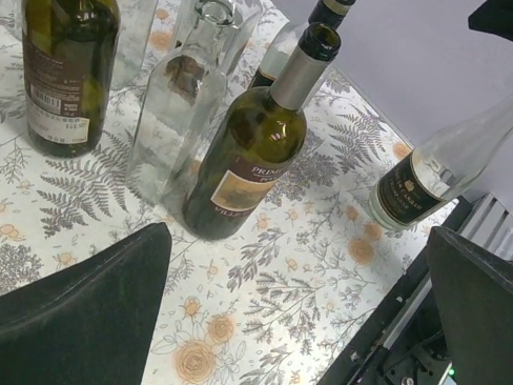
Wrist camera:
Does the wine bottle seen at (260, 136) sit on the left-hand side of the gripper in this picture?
yes
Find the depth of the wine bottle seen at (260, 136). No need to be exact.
38 cm
